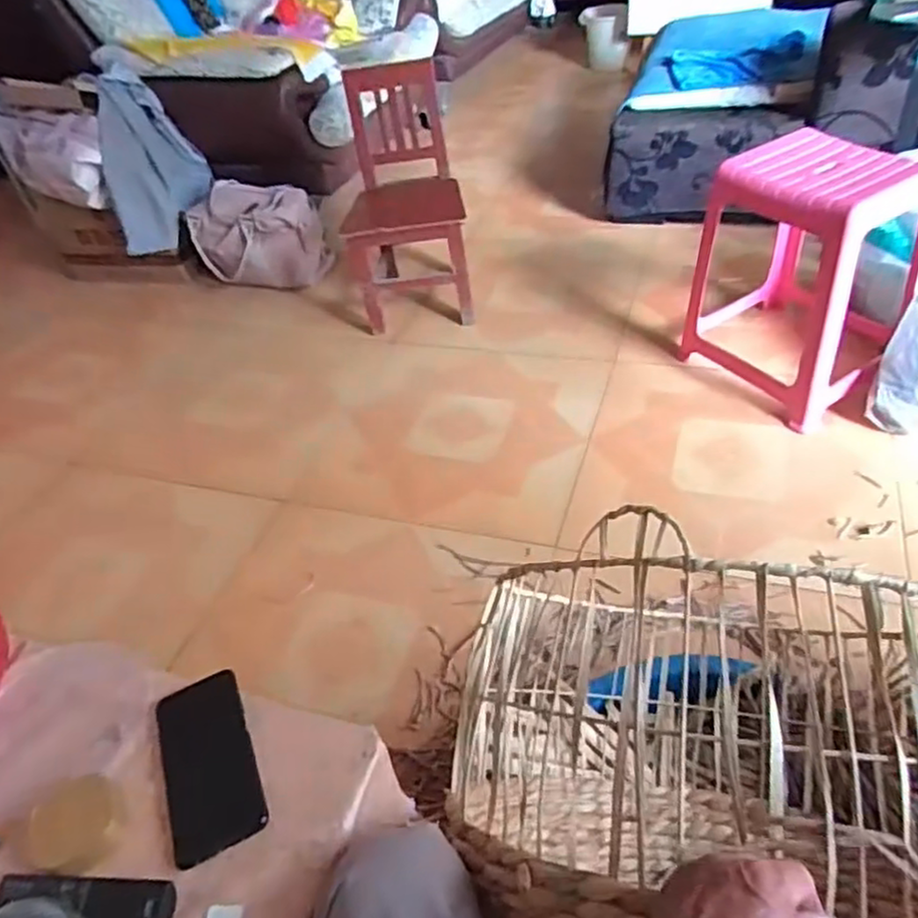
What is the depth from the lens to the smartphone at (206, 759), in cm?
61.2
